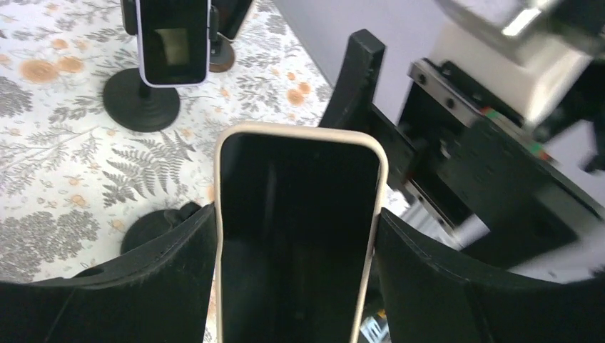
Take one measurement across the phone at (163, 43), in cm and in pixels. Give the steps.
Real size ~ 7.5 cm
Edges: (138, 43), (209, 43)
Size in pixels = 209 - 138 = 71 px
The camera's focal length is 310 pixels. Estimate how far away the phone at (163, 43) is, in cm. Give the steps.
Depth = focal length * real size / size in pixels = 310 * 7.5 / 71 = 32.7 cm
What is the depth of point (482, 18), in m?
0.10
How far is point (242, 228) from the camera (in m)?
0.14
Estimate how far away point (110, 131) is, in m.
0.46
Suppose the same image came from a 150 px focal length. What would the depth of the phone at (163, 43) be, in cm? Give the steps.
Depth = focal length * real size / size in pixels = 150 * 7.5 / 71 = 15.8 cm
